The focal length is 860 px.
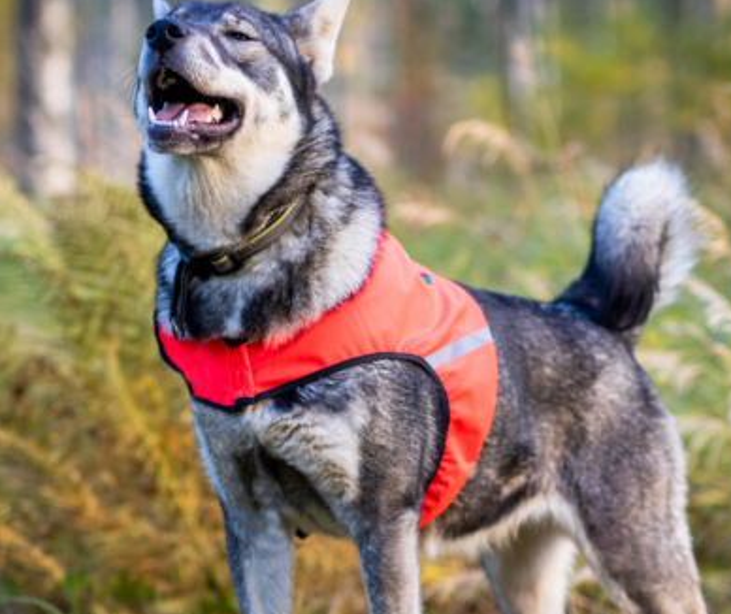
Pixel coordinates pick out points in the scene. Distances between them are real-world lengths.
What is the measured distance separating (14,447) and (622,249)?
263 centimetres

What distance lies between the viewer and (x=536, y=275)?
5076 mm

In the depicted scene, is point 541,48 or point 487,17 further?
point 487,17

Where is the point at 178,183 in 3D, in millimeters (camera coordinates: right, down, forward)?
(-553, -366, 2632)

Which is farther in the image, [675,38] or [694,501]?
[675,38]

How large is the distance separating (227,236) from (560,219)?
443cm

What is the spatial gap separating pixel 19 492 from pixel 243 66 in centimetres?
232

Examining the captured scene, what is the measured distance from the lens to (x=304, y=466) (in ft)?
8.02

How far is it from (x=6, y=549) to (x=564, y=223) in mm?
4354

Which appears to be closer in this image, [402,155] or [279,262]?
[279,262]

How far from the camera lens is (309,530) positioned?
8.95 feet

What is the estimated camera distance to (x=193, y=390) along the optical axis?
101 inches

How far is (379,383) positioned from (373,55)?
4398 cm

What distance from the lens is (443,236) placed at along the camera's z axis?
7325 millimetres

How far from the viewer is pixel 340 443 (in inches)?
95.2

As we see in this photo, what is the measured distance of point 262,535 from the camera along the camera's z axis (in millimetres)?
2651

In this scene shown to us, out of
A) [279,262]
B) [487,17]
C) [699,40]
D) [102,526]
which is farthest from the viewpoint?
[487,17]

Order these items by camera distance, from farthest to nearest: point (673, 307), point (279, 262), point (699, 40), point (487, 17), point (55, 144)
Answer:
point (487, 17), point (699, 40), point (55, 144), point (673, 307), point (279, 262)

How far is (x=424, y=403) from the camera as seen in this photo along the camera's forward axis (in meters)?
2.58

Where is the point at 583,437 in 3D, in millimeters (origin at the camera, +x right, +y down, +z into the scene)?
(760, 458, 2954)

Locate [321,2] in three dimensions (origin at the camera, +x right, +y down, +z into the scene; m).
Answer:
(-0.14, -1.00, 2.88)

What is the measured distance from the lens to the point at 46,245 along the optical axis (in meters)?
4.30

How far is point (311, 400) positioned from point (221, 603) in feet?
5.98
